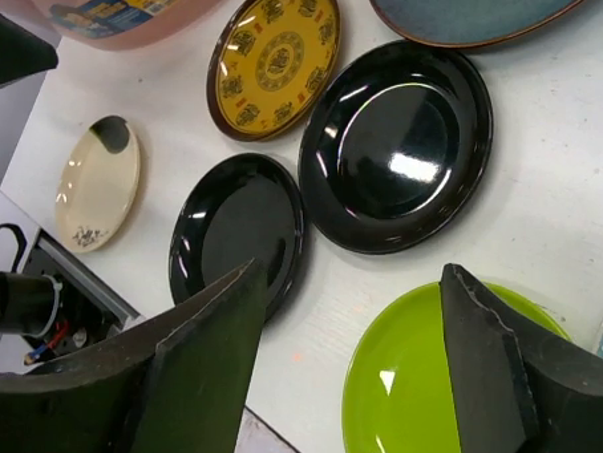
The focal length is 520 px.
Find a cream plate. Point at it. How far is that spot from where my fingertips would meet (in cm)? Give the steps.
Where the fingertips would meet: at (352, 273), depth ≈ 14.9 cm
Cream plate: at (98, 186), depth ≈ 56.9 cm
Forward = object depth - fingertip depth = 56.9 - 14.9 = 42.0 cm
Right of the fingertips ≈ -29.8 cm
Down from the fingertips ≈ -4.8 cm
Total distance = √(forward² + right² + down²) = √(42.0² + (-29.8)² + (-4.8)²) = 51.7 cm
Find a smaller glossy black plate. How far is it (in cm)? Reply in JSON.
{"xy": [243, 213], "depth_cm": 42.1}
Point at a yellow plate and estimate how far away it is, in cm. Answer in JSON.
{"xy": [272, 61], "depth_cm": 45.4}
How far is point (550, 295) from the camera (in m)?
0.284
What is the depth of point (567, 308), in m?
0.278
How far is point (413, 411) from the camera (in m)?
0.307
